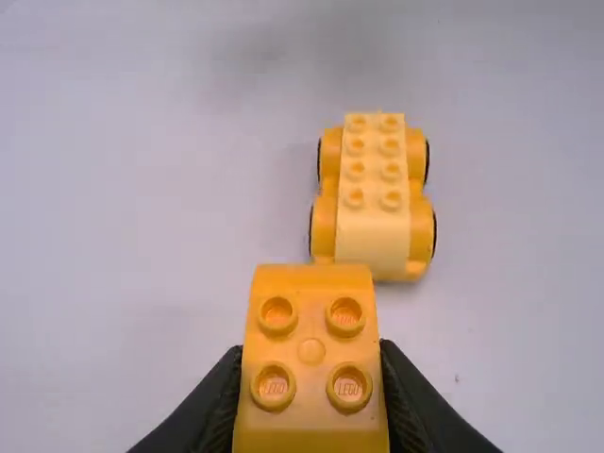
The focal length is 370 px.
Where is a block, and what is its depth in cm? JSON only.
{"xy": [311, 396], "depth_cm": 7.9}
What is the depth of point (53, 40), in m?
0.338
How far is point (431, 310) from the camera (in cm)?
17.6
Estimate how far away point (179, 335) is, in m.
0.178
